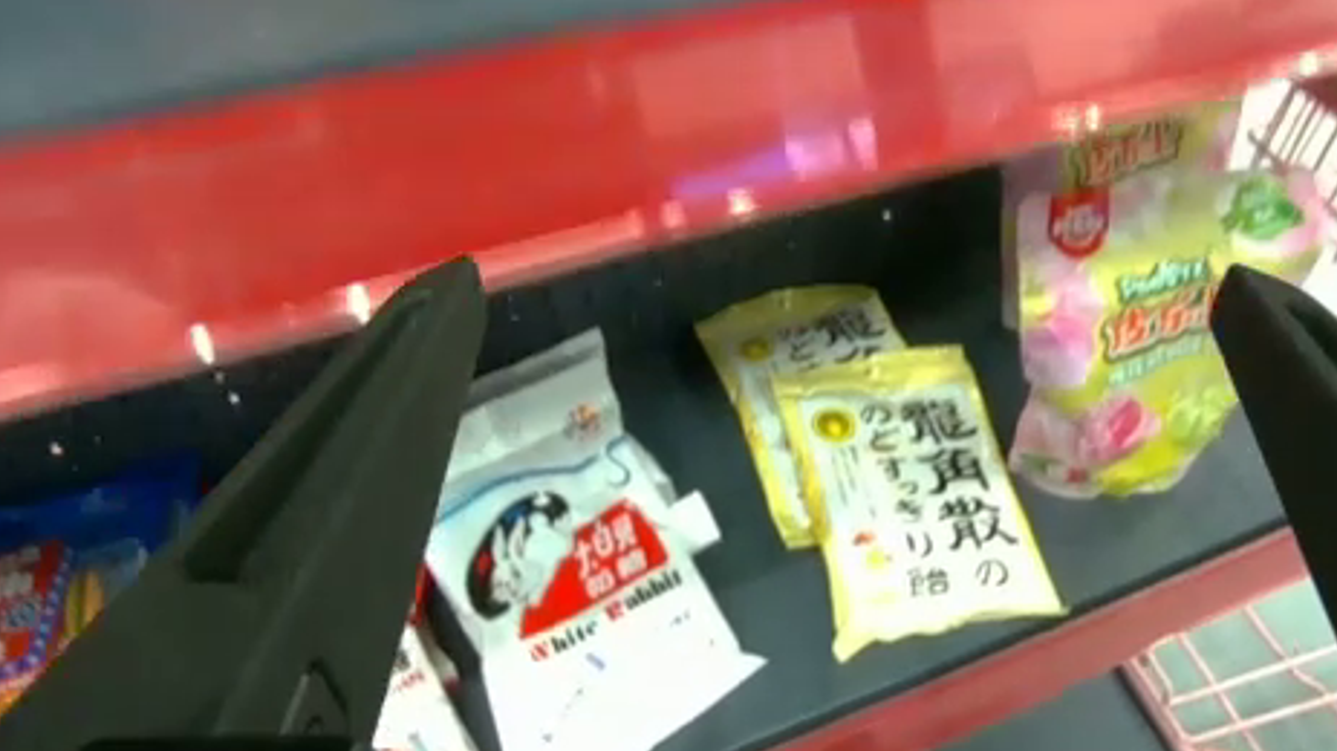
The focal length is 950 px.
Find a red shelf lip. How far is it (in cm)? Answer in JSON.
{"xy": [88, 258], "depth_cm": 15.6}
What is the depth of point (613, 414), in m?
0.574
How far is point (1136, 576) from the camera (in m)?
0.567
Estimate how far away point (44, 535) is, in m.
0.530
